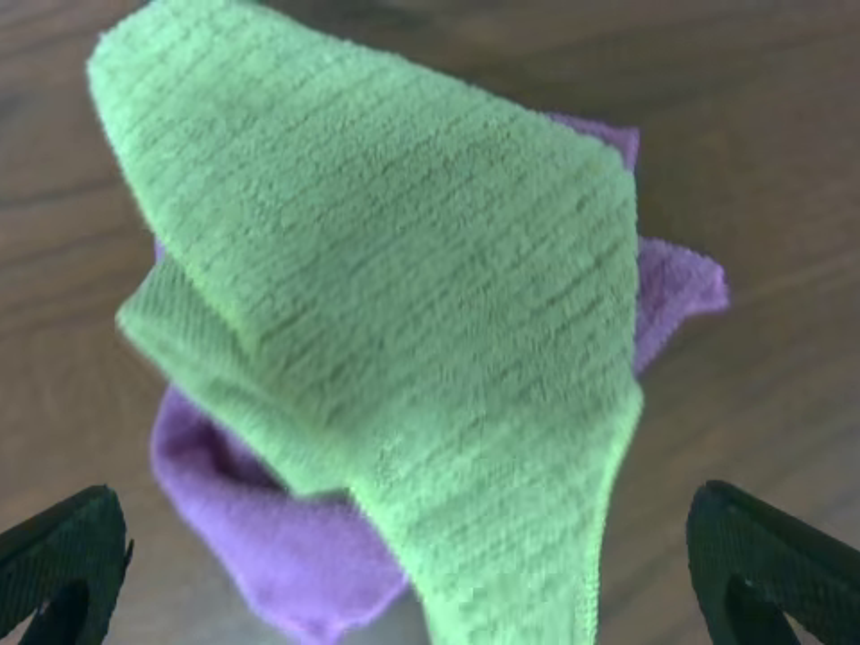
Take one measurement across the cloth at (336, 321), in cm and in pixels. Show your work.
Real size ~ 12.9 cm
Edges: (122, 325), (635, 317)
Size in pixels = sqrt((635 - 122)**2 + (325 - 317)**2) = 513 px
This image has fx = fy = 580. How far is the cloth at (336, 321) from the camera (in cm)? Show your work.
Depth = focal length * real size / size in pixels = 580 * 12.9 / 513 = 14.6 cm
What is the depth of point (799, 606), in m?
0.07
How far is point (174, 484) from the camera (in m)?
0.17
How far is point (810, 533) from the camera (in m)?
0.07
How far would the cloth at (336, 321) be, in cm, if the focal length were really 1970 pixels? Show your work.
Depth = focal length * real size / size in pixels = 1970 * 12.9 / 513 = 49.5 cm
